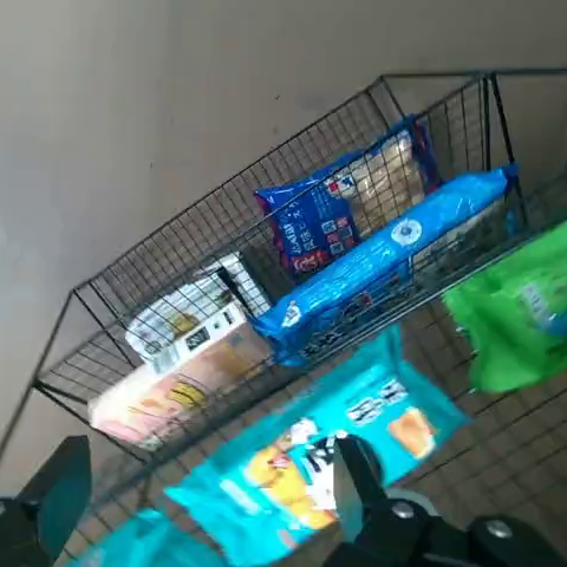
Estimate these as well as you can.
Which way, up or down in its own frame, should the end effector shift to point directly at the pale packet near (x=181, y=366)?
down
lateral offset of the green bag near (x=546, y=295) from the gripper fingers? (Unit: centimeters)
11.8 cm right
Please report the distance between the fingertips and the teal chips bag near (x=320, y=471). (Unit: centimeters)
about 5.2 cm
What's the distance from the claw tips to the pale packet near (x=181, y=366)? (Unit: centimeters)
about 21.3 cm
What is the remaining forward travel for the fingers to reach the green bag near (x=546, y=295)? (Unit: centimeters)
about 1.3 cm
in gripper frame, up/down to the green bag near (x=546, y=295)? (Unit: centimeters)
5.0 cm up
